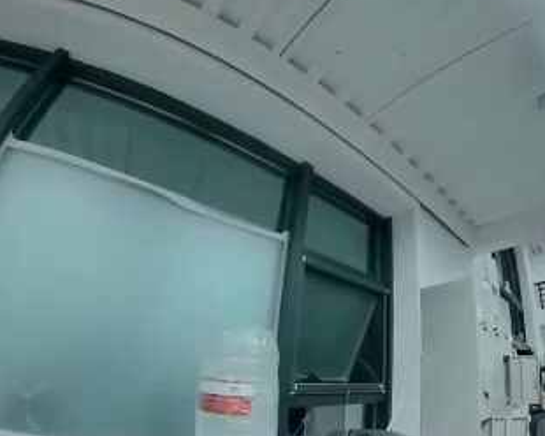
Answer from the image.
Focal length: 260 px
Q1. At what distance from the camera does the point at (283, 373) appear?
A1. 123cm

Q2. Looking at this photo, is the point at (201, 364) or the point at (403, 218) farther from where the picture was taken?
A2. the point at (403, 218)

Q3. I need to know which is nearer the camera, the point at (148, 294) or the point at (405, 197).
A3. the point at (148, 294)

